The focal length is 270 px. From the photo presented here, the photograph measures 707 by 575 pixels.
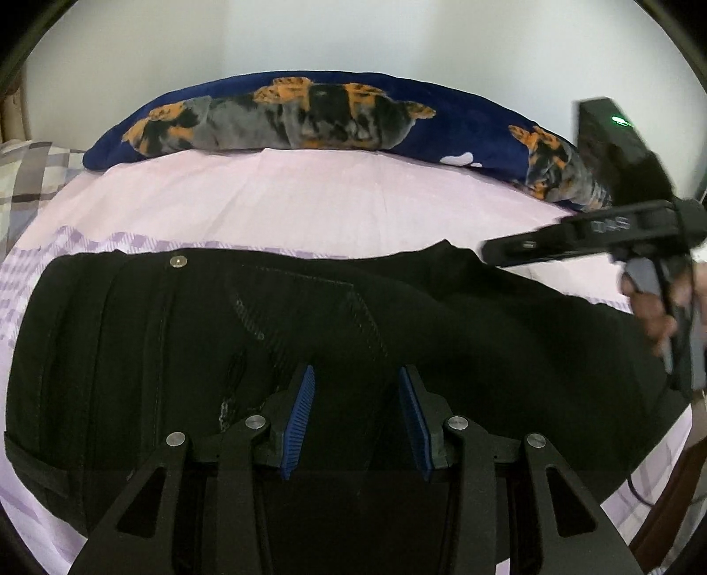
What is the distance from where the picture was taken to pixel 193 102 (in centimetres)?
24.5

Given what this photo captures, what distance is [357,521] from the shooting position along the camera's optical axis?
0.09 metres

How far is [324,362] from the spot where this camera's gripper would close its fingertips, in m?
0.01

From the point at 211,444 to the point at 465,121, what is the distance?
42.5 cm

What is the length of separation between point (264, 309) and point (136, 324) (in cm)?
7.6

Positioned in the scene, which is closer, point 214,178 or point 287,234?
point 287,234

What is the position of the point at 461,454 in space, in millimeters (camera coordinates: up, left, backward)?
(-44, -30, -62)

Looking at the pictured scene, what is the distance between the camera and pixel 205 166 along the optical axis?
10.43 inches

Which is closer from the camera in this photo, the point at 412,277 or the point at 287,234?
the point at 412,277

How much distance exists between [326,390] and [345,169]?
0.27 meters

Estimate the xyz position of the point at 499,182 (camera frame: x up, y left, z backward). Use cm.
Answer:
(19.5, -25.1, -38.7)

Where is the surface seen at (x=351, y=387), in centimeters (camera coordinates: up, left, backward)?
(-4.5, 0.1, -12.8)

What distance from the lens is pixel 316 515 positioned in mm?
87

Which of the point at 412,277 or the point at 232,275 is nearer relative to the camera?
the point at 232,275

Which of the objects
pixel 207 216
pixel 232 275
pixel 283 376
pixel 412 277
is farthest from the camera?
pixel 207 216

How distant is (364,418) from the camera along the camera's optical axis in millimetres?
120

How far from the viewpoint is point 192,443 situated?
0.07m

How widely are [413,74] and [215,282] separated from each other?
18.40 inches

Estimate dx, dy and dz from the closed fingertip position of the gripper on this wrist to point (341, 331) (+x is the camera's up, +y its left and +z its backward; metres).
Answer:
(0.016, 0.006, -0.013)

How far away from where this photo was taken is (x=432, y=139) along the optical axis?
318 millimetres

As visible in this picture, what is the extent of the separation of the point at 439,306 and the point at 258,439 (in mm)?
129

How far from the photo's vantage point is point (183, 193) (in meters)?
0.23

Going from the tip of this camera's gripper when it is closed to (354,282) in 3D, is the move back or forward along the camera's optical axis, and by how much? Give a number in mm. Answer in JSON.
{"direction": "forward", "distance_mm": 30}

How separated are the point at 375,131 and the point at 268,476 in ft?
1.20

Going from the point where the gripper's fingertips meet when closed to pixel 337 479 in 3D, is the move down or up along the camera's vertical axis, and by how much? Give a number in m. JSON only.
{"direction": "down", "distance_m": 0.046}

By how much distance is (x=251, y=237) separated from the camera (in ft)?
0.68

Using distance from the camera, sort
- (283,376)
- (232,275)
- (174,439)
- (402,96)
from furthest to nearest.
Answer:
(402,96) > (232,275) > (283,376) > (174,439)
